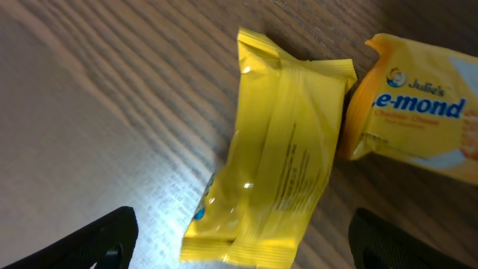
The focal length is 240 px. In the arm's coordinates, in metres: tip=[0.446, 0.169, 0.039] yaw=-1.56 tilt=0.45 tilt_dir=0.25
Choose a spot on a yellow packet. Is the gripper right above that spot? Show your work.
Yellow packet: pixel (246, 230)
Where the gripper would land: (243, 207)
Error right in the image ≈ 0.002 m
Error up in the image ≈ -0.012 m
Image right, in the arm's axes = (cos(yaw), sin(yaw)) = (cos(-1.56), sin(-1.56)) = (0.011, -1.000)
Image up, in the arm's axes = (-sin(yaw), cos(yaw)) = (1.000, 0.011)
Move = error right × image right + error up × image up = 0.002 × (0.011, -1.000) + (-0.012) × (1.000, 0.011) = (-0.012, -0.002) m
Target = tip + move = (0.446, 0.169) + (-0.012, -0.002) = (0.434, 0.167) m
Distance to move = √((-0.012)² + (-0.002)²) = 0.012 m
Lined up (within 0.02 m)? 0.012 < 0.02, so yes
